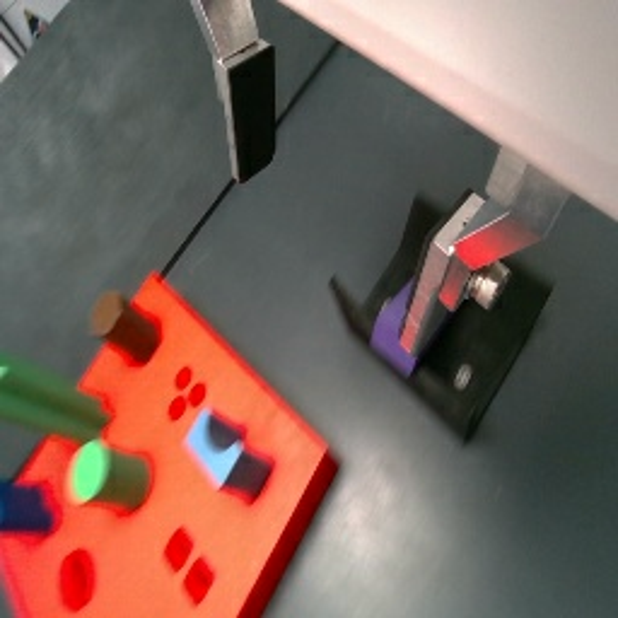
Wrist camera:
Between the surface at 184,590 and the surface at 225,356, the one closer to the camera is the surface at 184,590.
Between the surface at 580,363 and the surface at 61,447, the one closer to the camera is the surface at 580,363.
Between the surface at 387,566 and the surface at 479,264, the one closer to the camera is the surface at 479,264.
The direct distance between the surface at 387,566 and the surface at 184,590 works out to 0.149 m.
